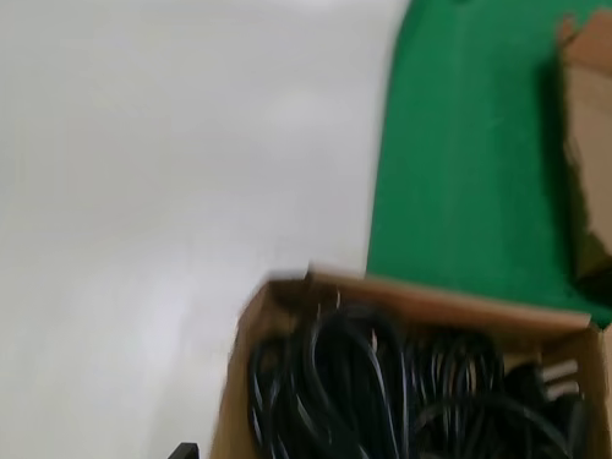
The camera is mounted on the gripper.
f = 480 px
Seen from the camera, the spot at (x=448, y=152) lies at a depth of 0.389 metres.
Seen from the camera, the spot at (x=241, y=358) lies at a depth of 0.259 metres.
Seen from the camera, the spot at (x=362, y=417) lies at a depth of 0.227 metres.
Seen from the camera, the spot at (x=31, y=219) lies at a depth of 0.309 metres.
